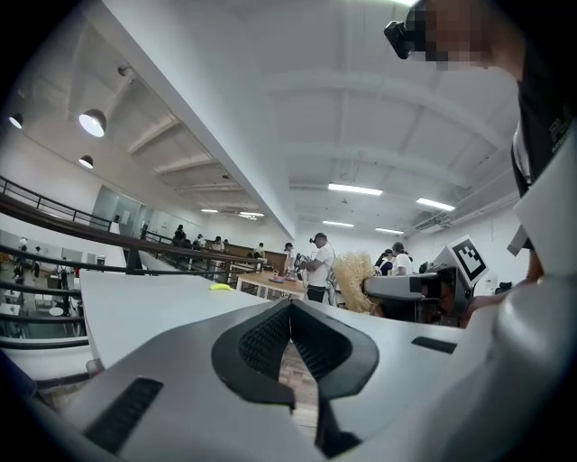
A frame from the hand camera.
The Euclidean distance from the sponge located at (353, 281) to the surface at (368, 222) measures 6.92 m.
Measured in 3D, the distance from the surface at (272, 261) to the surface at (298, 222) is 2.37 m.
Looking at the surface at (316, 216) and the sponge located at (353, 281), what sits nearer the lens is the sponge located at (353, 281).
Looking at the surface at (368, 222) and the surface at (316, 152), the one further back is the surface at (368, 222).
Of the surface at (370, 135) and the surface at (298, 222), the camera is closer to the surface at (370, 135).
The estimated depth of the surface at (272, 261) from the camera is 6.82 m.
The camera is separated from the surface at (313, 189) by 4.42 m.
